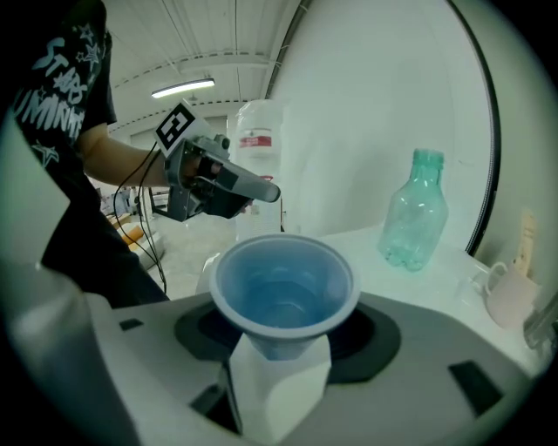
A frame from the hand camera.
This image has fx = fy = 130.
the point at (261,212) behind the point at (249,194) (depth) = 62 centimeters
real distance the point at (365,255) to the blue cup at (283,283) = 25 centimeters
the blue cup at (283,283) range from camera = 10 centimeters
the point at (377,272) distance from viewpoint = 21 centimeters
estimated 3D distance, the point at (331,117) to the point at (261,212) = 68 centimeters
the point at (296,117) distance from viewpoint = 104 centimeters
